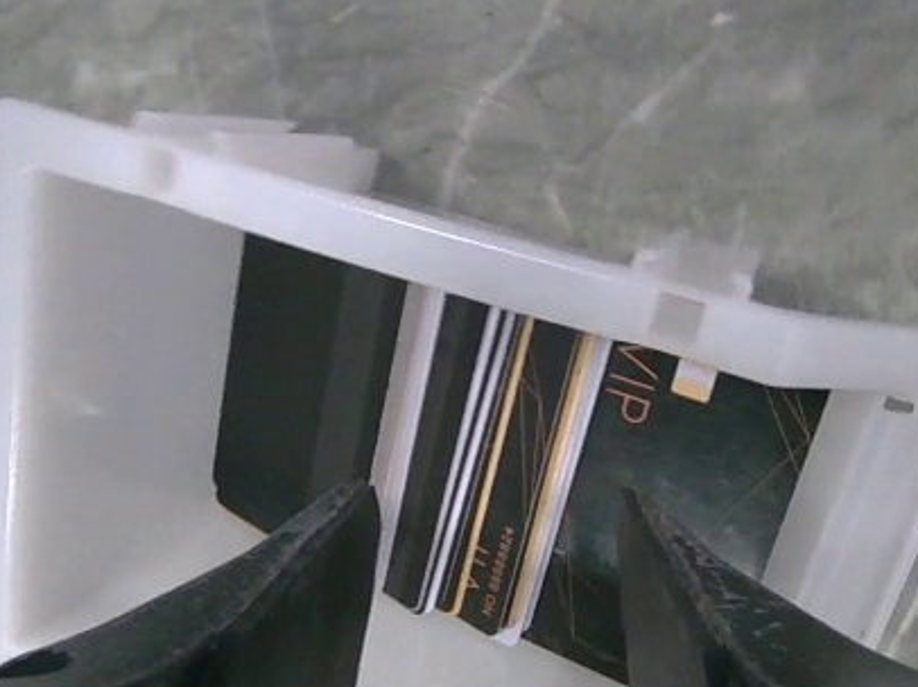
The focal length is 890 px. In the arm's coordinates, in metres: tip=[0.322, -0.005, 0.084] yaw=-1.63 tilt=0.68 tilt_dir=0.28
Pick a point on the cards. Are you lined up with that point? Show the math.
Cards: pixel (509, 475)
Where the gripper would land if lowered vertically: (607, 428)
Gap right in the image ≈ -0.022 m
Gap up in the image ≈ -0.012 m
Image right, in the arm's axes = (cos(yaw), sin(yaw)) = (cos(-1.63), sin(-1.63)) = (-0.059, -0.998)
Image up, in the arm's axes = (-sin(yaw), cos(yaw)) = (0.998, -0.059)
Move = gap right × image right + gap up × image up = -0.022 × (-0.059, -0.998) + (-0.012) × (0.998, -0.059) = (-0.011, 0.023) m
New position = tip + move = (0.322, -0.005) + (-0.011, 0.023) = (0.311, 0.018) m
Distance to move = √((-0.011)² + 0.023²) = 0.025 m
Lined up (within 0.02 m)? 0.025 ≥ 0.02, so no
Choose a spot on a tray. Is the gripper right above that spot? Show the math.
Tray: pixel (82, 374)
Where the gripper would land if lowered vertically: (607, 428)
Gap right in the image ≈ -0.098 m
Gap up in the image ≈ 0.018 m
Image right, in the arm's axes = (cos(yaw), sin(yaw)) = (cos(-1.63), sin(-1.63)) = (-0.059, -0.998)
Image up, in the arm's axes = (-sin(yaw), cos(yaw)) = (0.998, -0.059)
Move = gap right × image right + gap up × image up = -0.098 × (-0.059, -0.998) + 0.018 × (0.998, -0.059) = (0.024, 0.097) m
New position = tip + move = (0.322, -0.005) + (0.024, 0.097) = (0.346, 0.092) m
Distance to move = √(0.024² + 0.097²) = 0.100 m
Lined up (within 0.02 m)? 0.100 ≥ 0.02, so no
